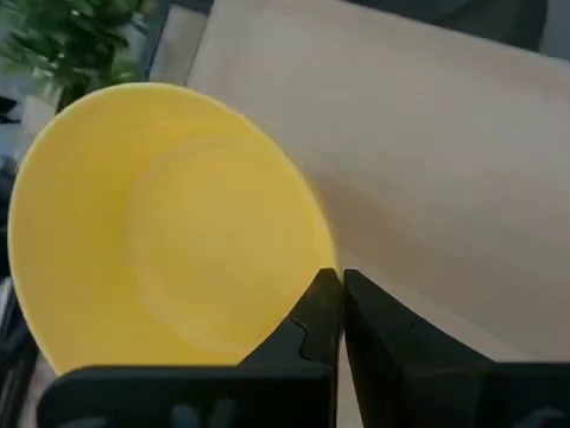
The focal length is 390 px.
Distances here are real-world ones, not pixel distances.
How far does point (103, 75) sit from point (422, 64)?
0.321 m

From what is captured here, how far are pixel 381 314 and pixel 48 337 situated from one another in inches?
4.90

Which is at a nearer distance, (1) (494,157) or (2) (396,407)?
(2) (396,407)

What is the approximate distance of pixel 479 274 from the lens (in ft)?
0.511

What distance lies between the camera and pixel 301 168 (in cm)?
19.6

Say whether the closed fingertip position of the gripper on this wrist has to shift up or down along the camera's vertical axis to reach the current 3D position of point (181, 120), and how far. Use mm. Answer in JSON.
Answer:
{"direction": "up", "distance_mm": 50}

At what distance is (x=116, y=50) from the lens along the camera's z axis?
368 mm

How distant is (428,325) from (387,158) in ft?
0.379

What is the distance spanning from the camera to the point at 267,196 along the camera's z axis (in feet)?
0.453

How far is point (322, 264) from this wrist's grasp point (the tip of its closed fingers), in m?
0.018

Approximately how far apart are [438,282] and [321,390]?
14.3 cm

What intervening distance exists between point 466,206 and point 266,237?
0.085 m

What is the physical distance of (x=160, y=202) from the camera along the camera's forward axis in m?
0.153

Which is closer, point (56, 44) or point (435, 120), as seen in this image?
point (435, 120)

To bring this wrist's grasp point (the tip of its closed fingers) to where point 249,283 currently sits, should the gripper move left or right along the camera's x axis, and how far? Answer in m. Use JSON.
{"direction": "left", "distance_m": 0.029}

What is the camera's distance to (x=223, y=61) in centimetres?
22.0

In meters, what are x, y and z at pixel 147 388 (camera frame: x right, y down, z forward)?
(-0.013, 0.016, 0.036)

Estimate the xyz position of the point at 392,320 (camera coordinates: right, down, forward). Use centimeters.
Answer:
(2.1, 2.0, 7.2)

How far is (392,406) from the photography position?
6.3 cm

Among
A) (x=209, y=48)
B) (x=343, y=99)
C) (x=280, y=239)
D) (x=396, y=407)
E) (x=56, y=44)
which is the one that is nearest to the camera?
(x=396, y=407)

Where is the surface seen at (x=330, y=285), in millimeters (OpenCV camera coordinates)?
(11, 17, 92)

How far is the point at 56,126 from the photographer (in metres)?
0.119

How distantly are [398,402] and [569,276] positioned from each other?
4.76 inches

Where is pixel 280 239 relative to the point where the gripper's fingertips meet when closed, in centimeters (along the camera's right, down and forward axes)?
(-1.7, -1.0, 3.0)

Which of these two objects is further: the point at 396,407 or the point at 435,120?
the point at 435,120

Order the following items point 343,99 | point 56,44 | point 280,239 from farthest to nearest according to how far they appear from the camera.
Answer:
1. point 56,44
2. point 343,99
3. point 280,239

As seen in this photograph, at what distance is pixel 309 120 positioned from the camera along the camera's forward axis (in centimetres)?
19.4
